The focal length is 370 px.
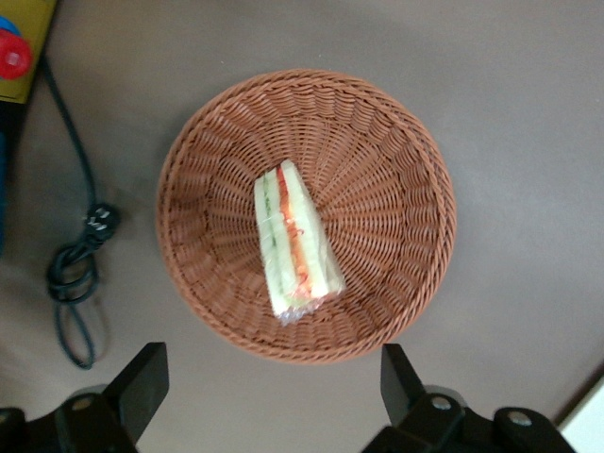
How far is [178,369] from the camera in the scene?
1.546ft

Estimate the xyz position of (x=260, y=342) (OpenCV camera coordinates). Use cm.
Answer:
(-4.8, 12.0, 39.5)

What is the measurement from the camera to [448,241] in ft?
1.121

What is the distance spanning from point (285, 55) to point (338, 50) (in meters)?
0.054

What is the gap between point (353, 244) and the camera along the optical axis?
15.40 inches

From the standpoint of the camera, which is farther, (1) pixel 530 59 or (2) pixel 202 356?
(2) pixel 202 356

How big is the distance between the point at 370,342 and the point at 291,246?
14.0cm

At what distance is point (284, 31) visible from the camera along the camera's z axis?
36.8 cm

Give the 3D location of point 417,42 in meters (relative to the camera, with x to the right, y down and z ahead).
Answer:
(0.111, -0.185, 0.358)

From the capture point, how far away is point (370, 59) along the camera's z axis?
0.365 metres

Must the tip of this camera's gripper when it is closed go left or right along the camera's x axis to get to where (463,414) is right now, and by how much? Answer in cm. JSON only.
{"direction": "right", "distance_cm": 5.6}

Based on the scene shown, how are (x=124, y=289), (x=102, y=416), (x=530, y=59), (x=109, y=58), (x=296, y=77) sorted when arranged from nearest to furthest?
(x=102, y=416), (x=296, y=77), (x=530, y=59), (x=109, y=58), (x=124, y=289)

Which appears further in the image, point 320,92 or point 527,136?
point 527,136

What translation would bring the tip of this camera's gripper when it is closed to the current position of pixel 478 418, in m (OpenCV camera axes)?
(0.062, 0.002, -0.059)

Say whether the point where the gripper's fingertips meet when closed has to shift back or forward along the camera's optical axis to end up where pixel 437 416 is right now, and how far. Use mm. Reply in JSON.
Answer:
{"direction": "back", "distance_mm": 66}

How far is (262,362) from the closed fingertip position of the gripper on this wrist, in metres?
0.316

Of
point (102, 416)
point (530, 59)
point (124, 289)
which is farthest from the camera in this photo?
point (124, 289)

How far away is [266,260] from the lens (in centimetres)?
31.8

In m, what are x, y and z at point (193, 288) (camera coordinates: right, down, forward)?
(-0.118, 0.061, 0.390)

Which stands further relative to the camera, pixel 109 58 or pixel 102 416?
pixel 109 58

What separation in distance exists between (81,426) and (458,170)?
377mm

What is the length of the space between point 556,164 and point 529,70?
0.319 feet

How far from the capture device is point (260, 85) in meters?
0.331

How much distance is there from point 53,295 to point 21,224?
0.328ft

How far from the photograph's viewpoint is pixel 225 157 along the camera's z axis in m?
0.394

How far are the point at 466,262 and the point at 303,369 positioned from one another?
0.231 meters

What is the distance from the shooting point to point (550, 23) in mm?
343
